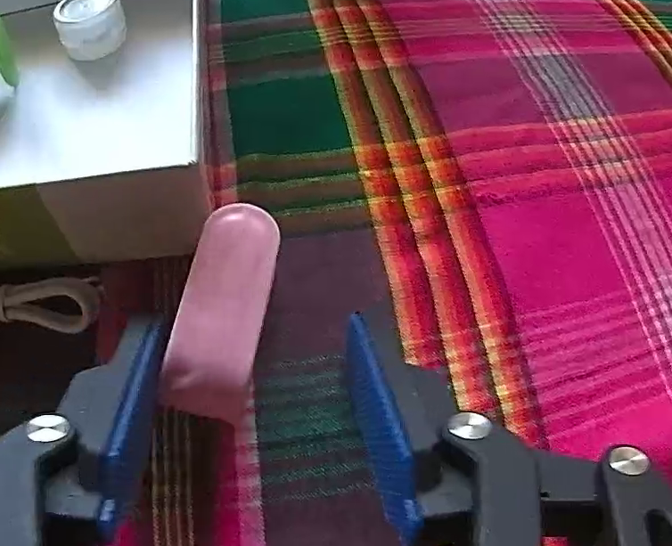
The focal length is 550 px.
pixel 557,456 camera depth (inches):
3.3
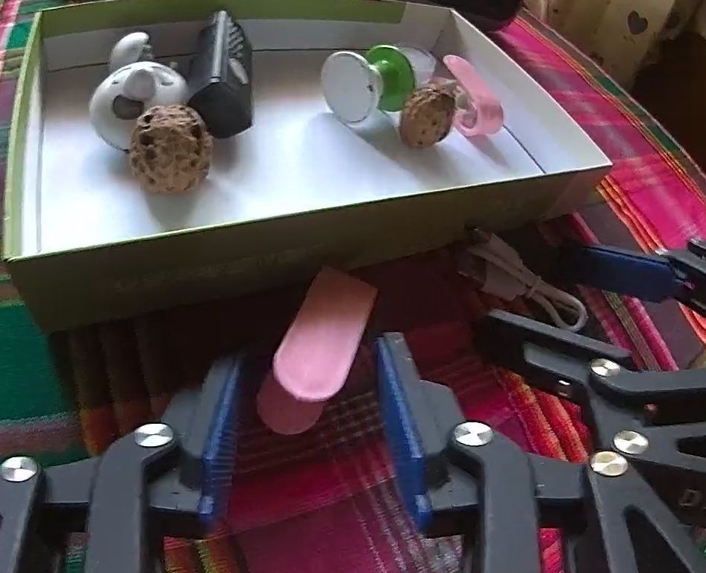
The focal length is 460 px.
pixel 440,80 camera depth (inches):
9.1
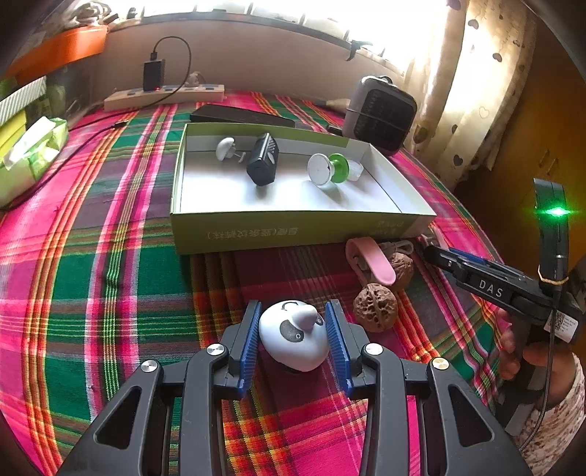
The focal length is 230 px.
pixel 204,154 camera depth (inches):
8.5
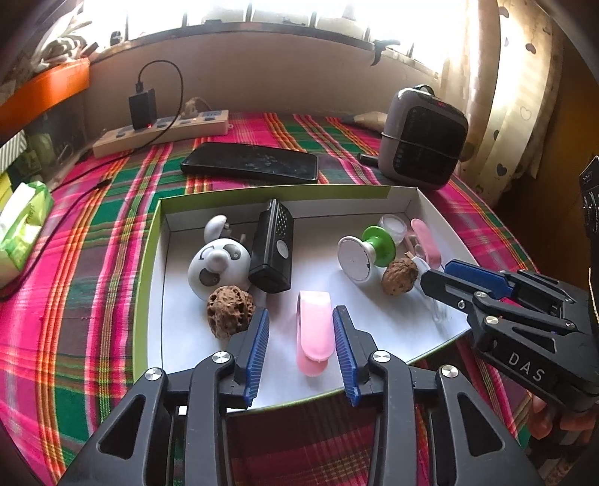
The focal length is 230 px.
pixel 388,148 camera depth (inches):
10.1
